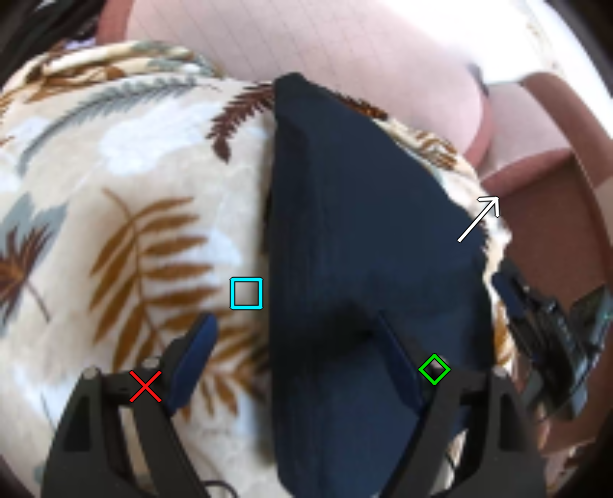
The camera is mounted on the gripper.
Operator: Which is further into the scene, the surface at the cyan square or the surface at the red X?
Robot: Ranking the surface at the cyan square and the surface at the red X by depth, the farther comes out as the surface at the cyan square.
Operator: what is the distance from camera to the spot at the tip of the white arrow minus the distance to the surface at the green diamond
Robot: The camera's distance to the spot at the tip of the white arrow is greater than its distance to the surface at the green diamond by 0.347 m.
